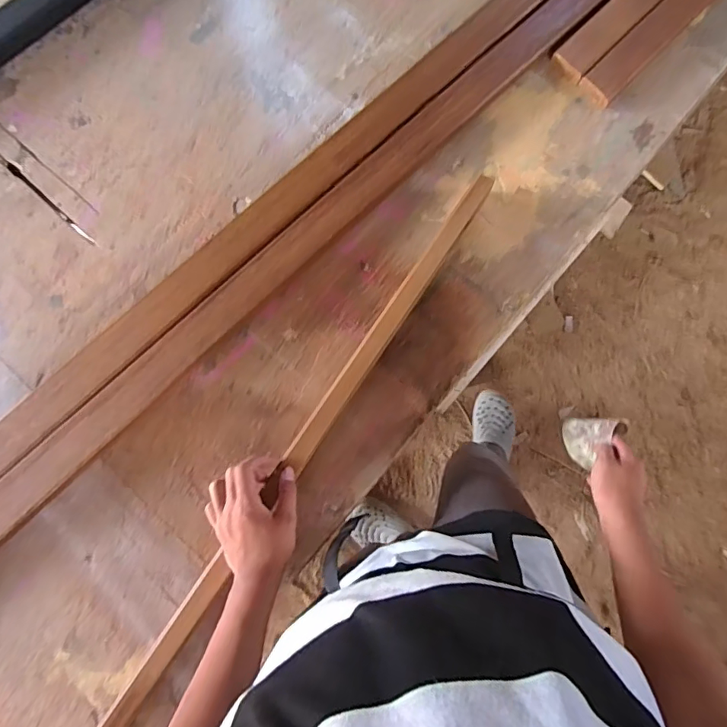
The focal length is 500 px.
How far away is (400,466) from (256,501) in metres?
0.84

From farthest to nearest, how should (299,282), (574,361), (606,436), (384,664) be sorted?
1. (574,361)
2. (299,282)
3. (606,436)
4. (384,664)

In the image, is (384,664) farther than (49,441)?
No

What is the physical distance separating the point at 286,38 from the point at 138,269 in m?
0.47

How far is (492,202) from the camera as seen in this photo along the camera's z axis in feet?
2.54

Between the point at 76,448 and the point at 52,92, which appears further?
the point at 52,92

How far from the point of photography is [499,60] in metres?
0.78

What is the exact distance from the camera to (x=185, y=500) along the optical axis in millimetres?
742

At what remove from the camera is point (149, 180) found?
2.638ft

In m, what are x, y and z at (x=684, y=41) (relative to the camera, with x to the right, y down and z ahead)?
(0.566, -0.567, 0.783)

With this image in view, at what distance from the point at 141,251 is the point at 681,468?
1467 mm

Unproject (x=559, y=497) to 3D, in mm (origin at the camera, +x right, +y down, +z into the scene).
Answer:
(563, 376, 1412)

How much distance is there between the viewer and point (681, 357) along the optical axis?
4.736 feet

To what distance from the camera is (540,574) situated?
52.0cm

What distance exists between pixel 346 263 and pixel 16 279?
0.50 m

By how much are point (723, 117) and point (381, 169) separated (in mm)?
1451

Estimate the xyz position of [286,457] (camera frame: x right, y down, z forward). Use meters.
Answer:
(-0.099, 0.122, 0.682)

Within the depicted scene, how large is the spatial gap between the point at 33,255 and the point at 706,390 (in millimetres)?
1677

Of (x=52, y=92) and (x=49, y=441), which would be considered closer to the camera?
(x=49, y=441)

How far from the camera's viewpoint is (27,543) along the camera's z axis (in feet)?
2.39

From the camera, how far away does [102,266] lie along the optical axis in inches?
31.03

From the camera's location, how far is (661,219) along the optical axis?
1.48 meters

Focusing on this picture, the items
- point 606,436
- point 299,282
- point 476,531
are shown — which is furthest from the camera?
point 299,282
